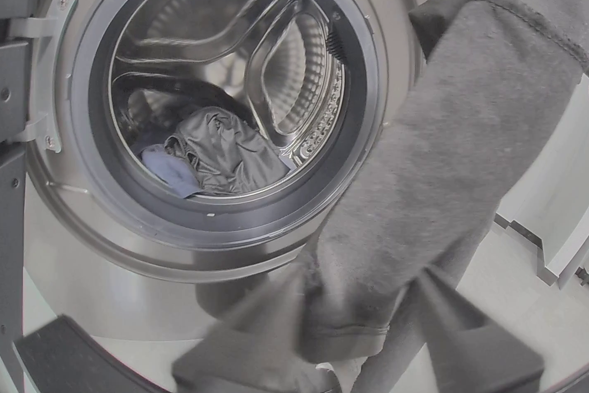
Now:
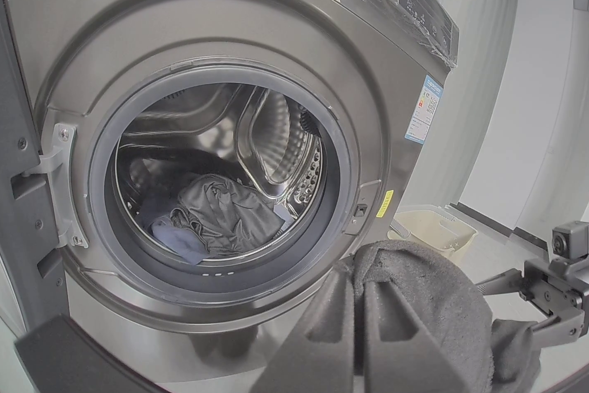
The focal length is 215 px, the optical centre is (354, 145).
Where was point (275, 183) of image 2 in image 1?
[282, 133]
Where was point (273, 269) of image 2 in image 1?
[274, 212]
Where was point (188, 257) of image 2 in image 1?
[178, 187]
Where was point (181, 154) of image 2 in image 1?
[187, 86]
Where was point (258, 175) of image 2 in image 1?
[266, 121]
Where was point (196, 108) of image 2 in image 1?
[209, 36]
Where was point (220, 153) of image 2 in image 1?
[229, 91]
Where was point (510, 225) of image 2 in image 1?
[508, 217]
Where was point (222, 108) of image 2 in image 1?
[237, 40]
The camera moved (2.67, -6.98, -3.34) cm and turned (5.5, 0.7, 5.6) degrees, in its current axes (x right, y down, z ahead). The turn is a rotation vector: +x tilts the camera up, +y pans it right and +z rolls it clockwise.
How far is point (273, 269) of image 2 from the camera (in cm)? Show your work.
In image 1: (274, 212)
Lens distortion: too large to triangulate
Depth ~ 30.8 cm
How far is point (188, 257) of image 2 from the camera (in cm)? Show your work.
In image 1: (178, 187)
Lens distortion: too large to triangulate
Depth ~ 25.0 cm
